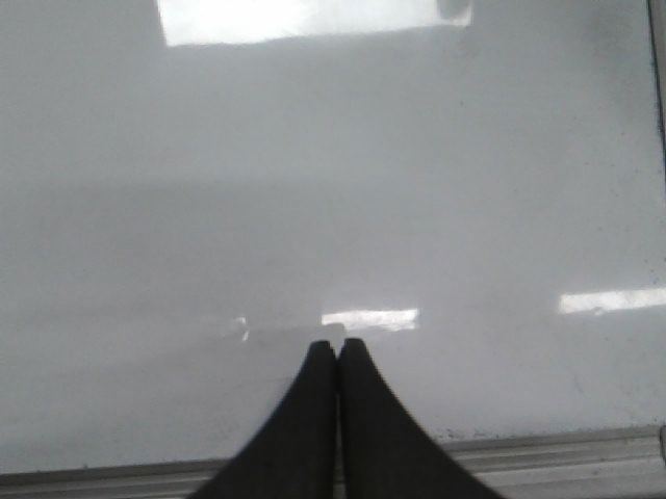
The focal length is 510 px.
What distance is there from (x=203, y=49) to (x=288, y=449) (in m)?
0.12

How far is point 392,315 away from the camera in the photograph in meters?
0.15

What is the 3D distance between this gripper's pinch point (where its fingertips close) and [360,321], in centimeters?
3.6

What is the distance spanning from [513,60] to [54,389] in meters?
0.17

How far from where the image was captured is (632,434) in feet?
0.53

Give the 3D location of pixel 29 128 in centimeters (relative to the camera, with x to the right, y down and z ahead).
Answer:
(-8.7, -3.1, 14.6)

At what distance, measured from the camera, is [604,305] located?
16.0 centimetres

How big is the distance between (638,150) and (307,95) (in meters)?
0.11

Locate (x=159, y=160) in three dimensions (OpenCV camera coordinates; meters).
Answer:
(-0.052, -0.023, 0.149)

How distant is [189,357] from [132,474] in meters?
0.04

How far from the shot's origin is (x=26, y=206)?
0.14 metres

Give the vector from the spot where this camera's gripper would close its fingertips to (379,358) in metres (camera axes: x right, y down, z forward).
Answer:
(0.012, 0.004, 0.035)

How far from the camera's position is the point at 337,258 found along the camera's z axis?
15.2 cm

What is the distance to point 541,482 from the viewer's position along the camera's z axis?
156 mm

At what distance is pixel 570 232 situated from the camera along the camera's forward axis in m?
0.16

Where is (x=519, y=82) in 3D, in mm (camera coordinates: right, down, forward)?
(57, -49, 161)

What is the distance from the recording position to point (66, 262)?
5.70 inches

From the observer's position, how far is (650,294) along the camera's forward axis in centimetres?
16.1

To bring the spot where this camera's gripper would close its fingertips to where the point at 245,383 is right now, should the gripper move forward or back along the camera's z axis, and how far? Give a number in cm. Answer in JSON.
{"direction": "forward", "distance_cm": 3.0}

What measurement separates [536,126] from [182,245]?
11.4cm

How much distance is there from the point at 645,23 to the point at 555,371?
0.12m

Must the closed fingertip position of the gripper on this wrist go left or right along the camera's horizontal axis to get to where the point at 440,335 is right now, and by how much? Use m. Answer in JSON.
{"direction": "right", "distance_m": 0.031}
